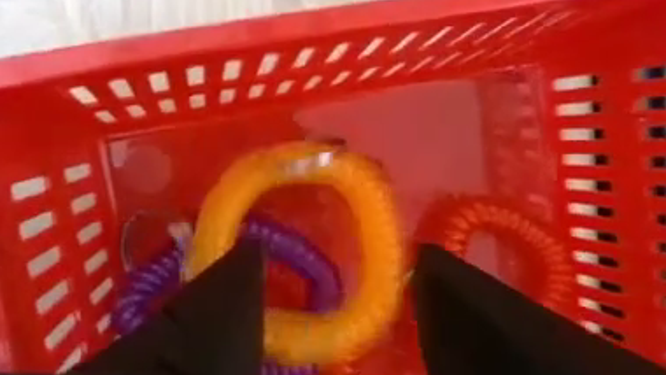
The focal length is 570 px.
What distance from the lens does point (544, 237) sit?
181mm

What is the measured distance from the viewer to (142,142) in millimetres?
157

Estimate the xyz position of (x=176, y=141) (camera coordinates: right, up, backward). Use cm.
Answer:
(-4.6, 1.3, -16.1)

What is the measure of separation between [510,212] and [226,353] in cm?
13.2

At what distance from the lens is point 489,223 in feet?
0.589

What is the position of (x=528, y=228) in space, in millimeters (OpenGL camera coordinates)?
(59, -12, -180)

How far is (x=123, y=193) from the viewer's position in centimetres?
15.6

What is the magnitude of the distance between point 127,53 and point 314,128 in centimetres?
8.0

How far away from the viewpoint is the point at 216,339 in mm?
67

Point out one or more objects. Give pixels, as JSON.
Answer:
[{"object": "red coil", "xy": [509, 251]}]

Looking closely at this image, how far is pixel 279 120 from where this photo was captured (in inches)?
6.63

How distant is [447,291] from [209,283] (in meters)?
0.036

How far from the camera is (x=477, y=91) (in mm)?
185

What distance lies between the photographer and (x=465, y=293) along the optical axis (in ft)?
0.278

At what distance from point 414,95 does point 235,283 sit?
11.2cm
